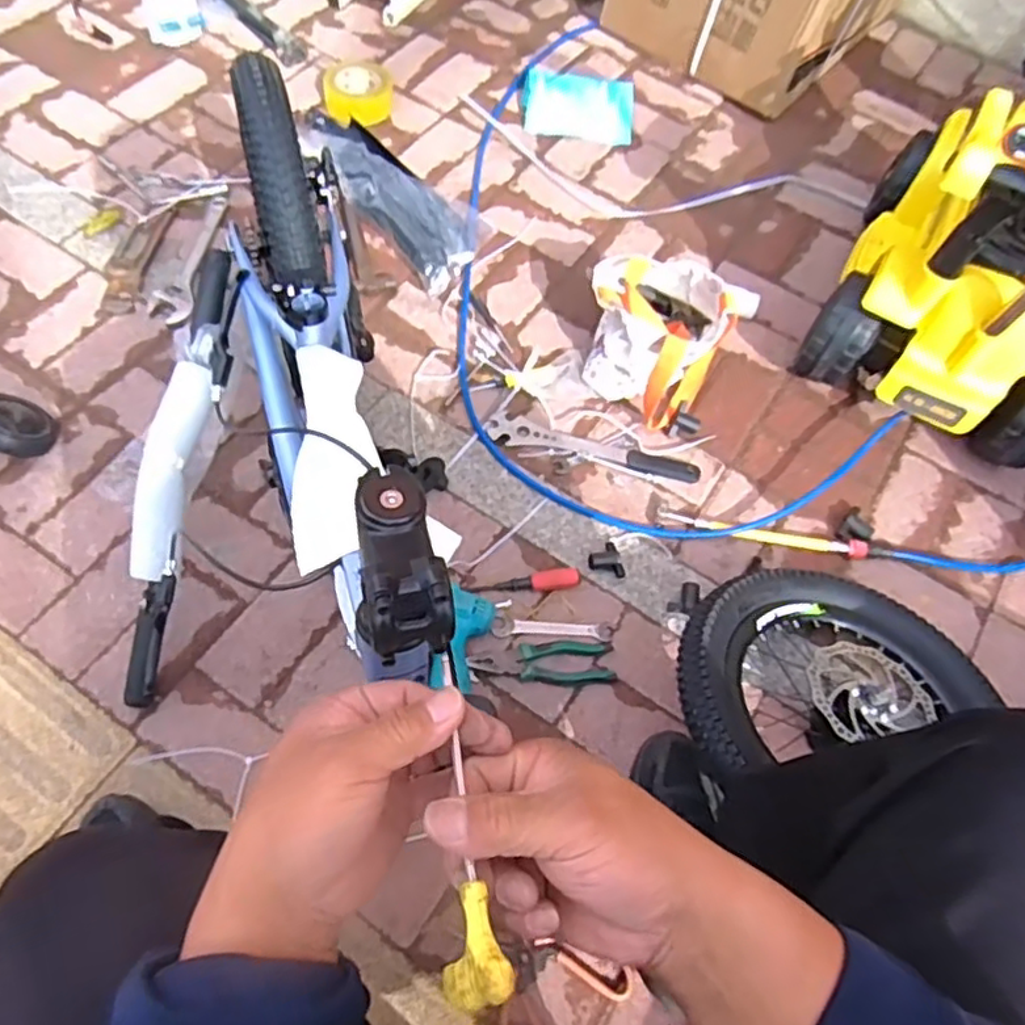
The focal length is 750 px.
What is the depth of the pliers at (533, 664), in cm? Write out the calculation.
Edge pixels: (469, 671), (613, 671)
Physical span across the line of sight ≈ 17.8 cm
Apparent span = 613 - 469 = 144 px
Depth = focal length * physical span / apparent span = 750 * 17.8 / 144 = 92.7 cm
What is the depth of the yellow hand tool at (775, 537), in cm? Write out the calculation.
Edge pixels: (661, 517), (893, 553)
Physical span across the line of sight ≈ 32.8 cm
Apparent span = sqrt((893 - 661)^2 + (553 - 517)^2) = 235 px
Depth = focal length * physical span / apparent span = 750 * 32.8 / 235 = 104.7 cm
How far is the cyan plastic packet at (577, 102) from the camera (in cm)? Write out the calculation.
Edge pixels: (519, 98), (634, 115)
Physical span across the line of sight ≈ 22.4 cm
Apparent span = sqrt((634 - 519)^2 + (115 - 98)^2) = 116 px
Depth = focal length * physical span / apparent span = 750 * 22.4 / 116 = 144.8 cm
